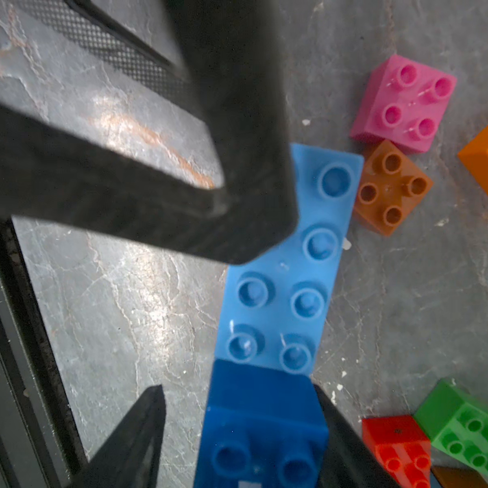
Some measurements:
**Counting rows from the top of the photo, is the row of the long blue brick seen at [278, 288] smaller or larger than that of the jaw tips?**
smaller

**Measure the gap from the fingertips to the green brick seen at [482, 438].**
16.5 centimeters

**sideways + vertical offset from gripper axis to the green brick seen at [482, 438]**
14.3 centimeters right, then 7.6 centimeters down

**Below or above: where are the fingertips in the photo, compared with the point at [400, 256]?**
below

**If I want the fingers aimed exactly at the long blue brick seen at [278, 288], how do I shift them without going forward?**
1.3 centimeters right, then 4.1 centimeters up

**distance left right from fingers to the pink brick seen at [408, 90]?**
7.8 centimeters right

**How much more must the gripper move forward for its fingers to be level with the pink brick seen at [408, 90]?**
7.6 centimeters

